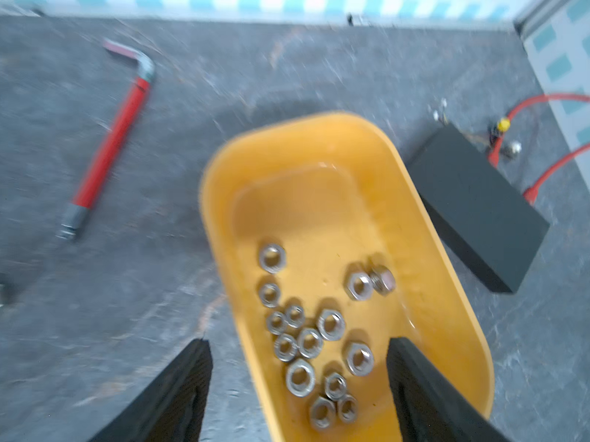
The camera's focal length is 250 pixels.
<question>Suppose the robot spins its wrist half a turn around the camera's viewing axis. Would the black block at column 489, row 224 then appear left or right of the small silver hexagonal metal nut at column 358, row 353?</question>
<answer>left</answer>
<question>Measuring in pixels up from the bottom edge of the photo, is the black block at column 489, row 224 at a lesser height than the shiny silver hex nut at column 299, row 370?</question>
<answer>no</answer>
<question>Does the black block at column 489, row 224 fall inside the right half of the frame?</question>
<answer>yes</answer>
